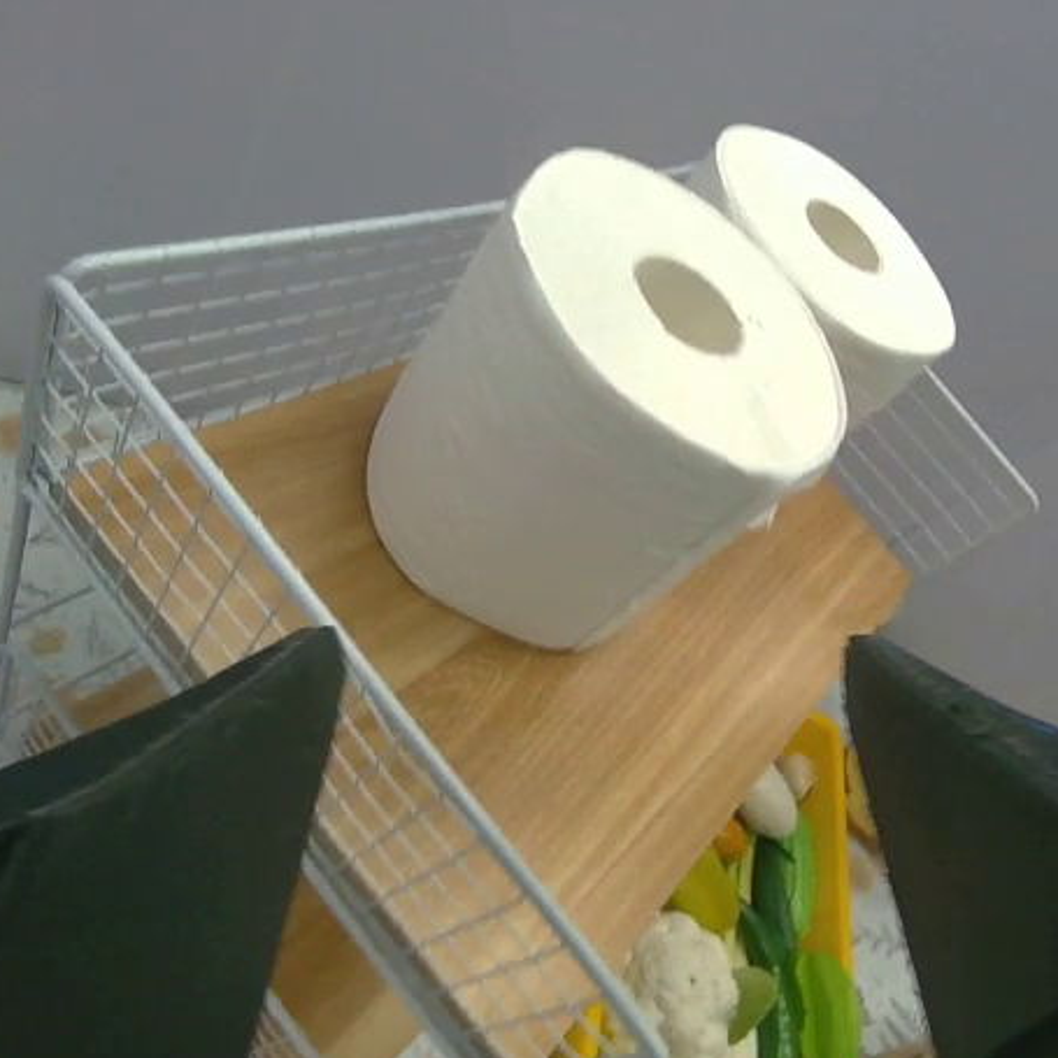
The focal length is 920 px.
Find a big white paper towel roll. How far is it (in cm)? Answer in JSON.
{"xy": [619, 391], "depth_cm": 21.0}
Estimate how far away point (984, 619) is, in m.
1.00
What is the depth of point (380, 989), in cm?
36.7
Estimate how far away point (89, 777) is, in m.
0.08
